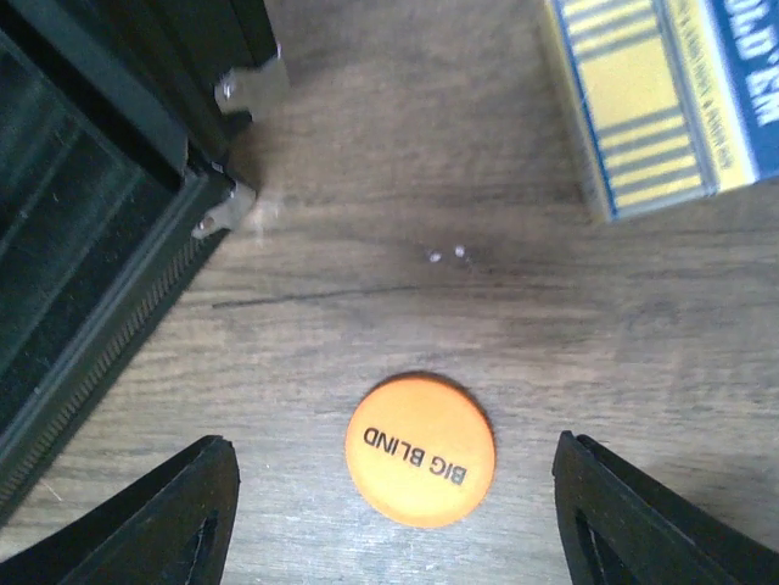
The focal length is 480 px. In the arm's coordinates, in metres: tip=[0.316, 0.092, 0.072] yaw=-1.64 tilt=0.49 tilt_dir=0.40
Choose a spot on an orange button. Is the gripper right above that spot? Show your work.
Orange button: pixel (420, 445)
Going straight down, the gripper lands at: (436, 400)
Gap right in the picture: about -0.005 m
Gap up in the picture: about -0.014 m
Picture right, in the arm's axes = (cos(yaw), sin(yaw)) = (cos(-1.64), sin(-1.64)) = (-0.069, -0.998)
Picture up, in the arm's axes = (-sin(yaw), cos(yaw)) = (0.998, -0.069)
Move = gap right * picture right + gap up * picture up = -0.005 * (-0.069, -0.998) + (-0.014) * (0.998, -0.069) = (-0.014, 0.006) m
Goal = tip + move = (0.316, 0.092) + (-0.014, 0.006) = (0.302, 0.098) m
Length of the move = sqrt((-0.014)^2 + 0.006^2) = 0.015 m
Lined up (within 0.02 m)? 0.015 < 0.02, so yes
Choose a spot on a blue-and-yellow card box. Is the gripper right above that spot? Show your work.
Blue-and-yellow card box: pixel (670, 82)
Going straight down, the gripper lands at: (436, 400)
Gap right in the picture: about 0.060 m
Gap up in the picture: about 0.086 m
Picture right, in the arm's axes = (cos(yaw), sin(yaw)) = (cos(-1.64), sin(-1.64)) = (-0.069, -0.998)
Picture up, in the arm's axes = (-sin(yaw), cos(yaw)) = (0.998, -0.069)
Move = gap right * picture right + gap up * picture up = 0.060 * (-0.069, -0.998) + 0.086 * (0.998, -0.069) = (0.082, -0.066) m
Goal = tip + move = (0.316, 0.092) + (0.082, -0.066) = (0.398, 0.026) m
Length of the move = sqrt(0.082^2 + (-0.066)^2) = 0.105 m
Lined up (within 0.02 m)? 0.105 >= 0.02, so no
